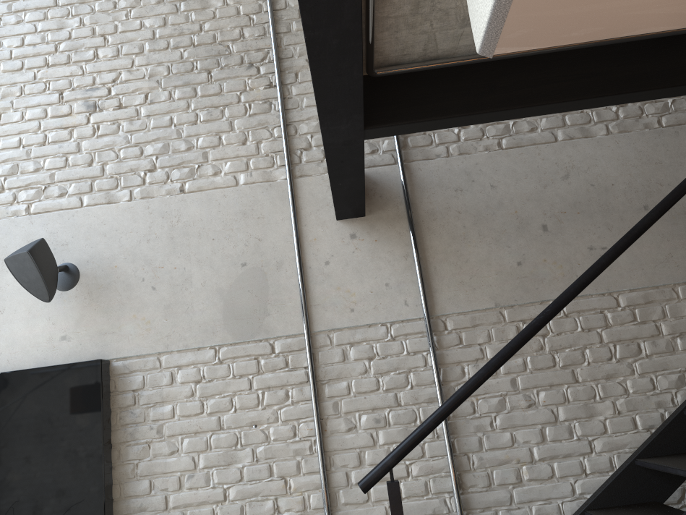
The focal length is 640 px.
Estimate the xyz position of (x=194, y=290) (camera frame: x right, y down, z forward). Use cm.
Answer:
(-72, 16, 313)

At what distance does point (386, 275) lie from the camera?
311 centimetres

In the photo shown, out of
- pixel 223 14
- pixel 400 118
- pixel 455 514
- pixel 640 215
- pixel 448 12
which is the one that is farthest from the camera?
pixel 223 14

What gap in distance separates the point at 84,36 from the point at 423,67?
7.37ft

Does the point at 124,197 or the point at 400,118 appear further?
the point at 124,197

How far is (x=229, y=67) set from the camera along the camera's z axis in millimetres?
3404

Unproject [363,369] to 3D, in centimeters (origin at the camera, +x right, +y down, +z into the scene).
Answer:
(9, 52, 302)

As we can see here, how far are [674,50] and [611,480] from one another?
168cm

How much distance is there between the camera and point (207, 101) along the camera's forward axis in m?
3.35

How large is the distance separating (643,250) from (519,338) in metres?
1.34

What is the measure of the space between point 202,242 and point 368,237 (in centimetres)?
82

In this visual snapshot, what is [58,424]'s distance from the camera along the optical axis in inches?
115

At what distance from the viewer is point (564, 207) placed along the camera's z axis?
3.15 m

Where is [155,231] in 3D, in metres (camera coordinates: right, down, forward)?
(-0.95, -0.13, 3.20)

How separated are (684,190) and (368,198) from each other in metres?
1.45

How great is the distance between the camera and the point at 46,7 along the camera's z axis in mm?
3531

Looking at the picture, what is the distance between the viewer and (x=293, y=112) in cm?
333

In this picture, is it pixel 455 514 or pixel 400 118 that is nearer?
pixel 400 118

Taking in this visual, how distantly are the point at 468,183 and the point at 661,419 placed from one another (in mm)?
1372

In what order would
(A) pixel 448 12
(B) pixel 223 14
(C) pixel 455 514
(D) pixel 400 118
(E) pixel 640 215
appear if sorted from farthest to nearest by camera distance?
(B) pixel 223 14 > (E) pixel 640 215 > (C) pixel 455 514 > (D) pixel 400 118 > (A) pixel 448 12

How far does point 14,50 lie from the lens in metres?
3.47

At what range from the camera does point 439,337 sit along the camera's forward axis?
3040 mm

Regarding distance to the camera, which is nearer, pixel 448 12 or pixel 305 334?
pixel 448 12
